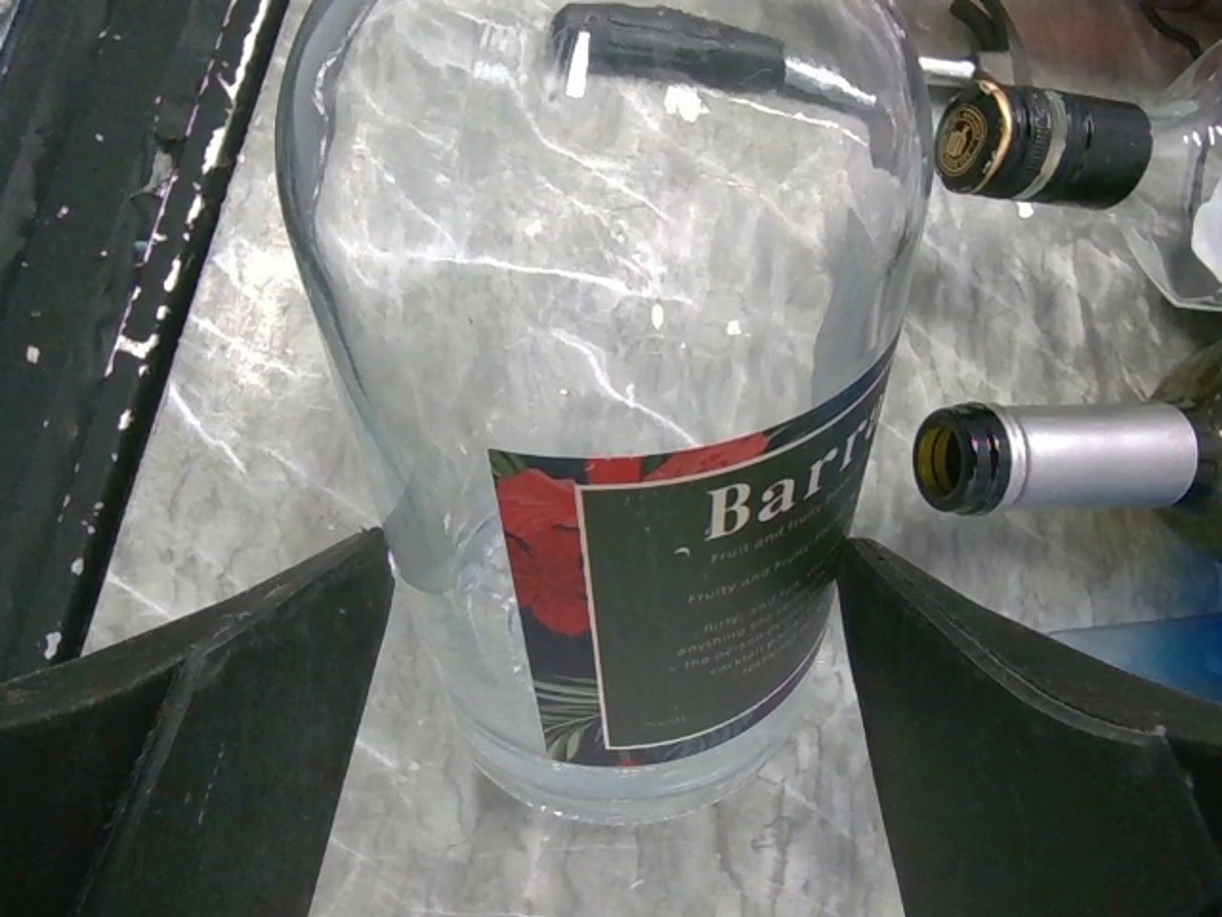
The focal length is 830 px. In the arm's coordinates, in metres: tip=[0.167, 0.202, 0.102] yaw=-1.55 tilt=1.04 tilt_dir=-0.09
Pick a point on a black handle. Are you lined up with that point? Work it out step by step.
Black handle: pixel (652, 42)
Where the gripper would land if it went straight down: (609, 558)
Gap right in the picture: about -0.003 m
Gap up in the picture: about 0.066 m
Picture right, in the arm's axes = (cos(yaw), sin(yaw)) = (cos(-1.55), sin(-1.55)) = (0.021, -1.000)
Picture up, in the arm's axes = (-sin(yaw), cos(yaw)) = (1.000, 0.021)
Move = gap right * picture right + gap up * picture up = -0.003 * (0.021, -1.000) + 0.066 * (1.000, 0.021) = (0.066, 0.004) m
New position = tip + move = (0.167, 0.202) + (0.066, 0.004) = (0.233, 0.206) m
Distance to move = sqrt(0.066^2 + 0.004^2) = 0.066 m
Lined up (within 0.02 m)? 0.066 >= 0.02, so no
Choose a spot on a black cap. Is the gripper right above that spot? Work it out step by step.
Black cap: pixel (1011, 125)
Where the gripper would land if it went straight down: (609, 558)
Gap right in the picture: about 0.106 m
Gap up in the picture: about 0.112 m
Picture right, in the arm's axes = (cos(yaw), sin(yaw)) = (cos(-1.55), sin(-1.55)) = (0.021, -1.000)
Picture up, in the arm's axes = (-sin(yaw), cos(yaw)) = (1.000, 0.021)
Move = gap right * picture right + gap up * picture up = 0.106 * (0.021, -1.000) + 0.112 * (1.000, 0.021) = (0.114, -0.104) m
New position = tip + move = (0.167, 0.202) + (0.114, -0.104) = (0.281, 0.098) m
Distance to move = sqrt(0.114^2 + (-0.104)^2) = 0.154 m
Lined up (within 0.02 m)? 0.154 >= 0.02, so no
